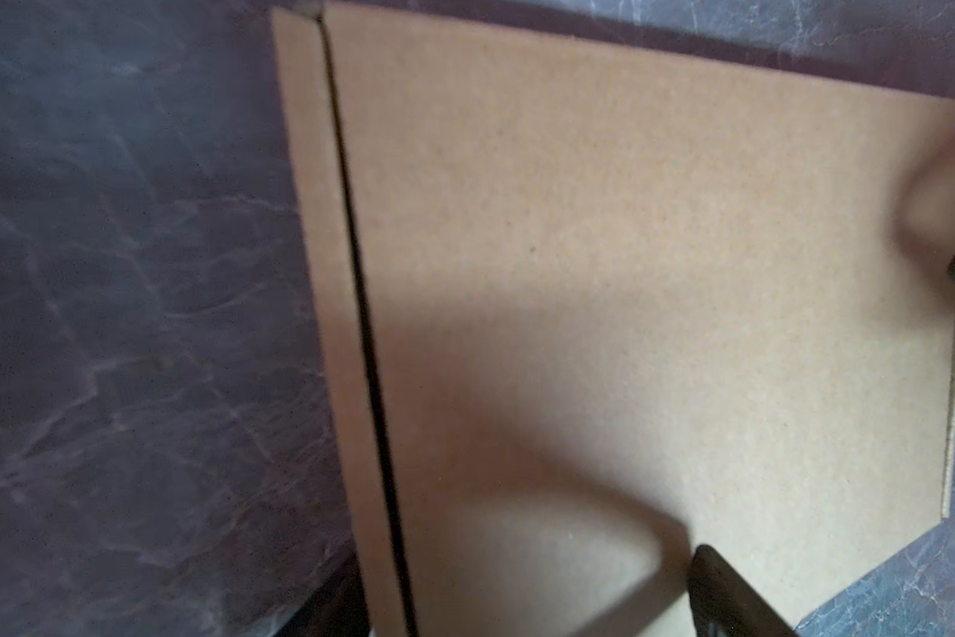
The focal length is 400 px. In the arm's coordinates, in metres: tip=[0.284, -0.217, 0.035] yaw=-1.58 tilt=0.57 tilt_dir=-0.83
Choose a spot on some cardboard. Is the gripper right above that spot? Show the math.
Cardboard: pixel (650, 334)
Spot straight below the gripper: (528, 573)
Error right in the picture ≈ 0.021 m
Error up in the picture ≈ 0.052 m
Picture right, in the arm's axes = (cos(yaw), sin(yaw)) = (cos(-1.58), sin(-1.58)) = (-0.009, -1.000)
Picture up, in the arm's axes = (-sin(yaw), cos(yaw)) = (1.000, -0.009)
Move = error right * picture right + error up * picture up = 0.021 * (-0.009, -1.000) + 0.052 * (1.000, -0.009) = (0.052, -0.021) m
New position = tip + move = (0.284, -0.217) + (0.052, -0.021) = (0.336, -0.238) m
Length of the move = sqrt(0.052^2 + (-0.021)^2) = 0.056 m
Lined up (within 0.02 m)? 0.056 >= 0.02, so no
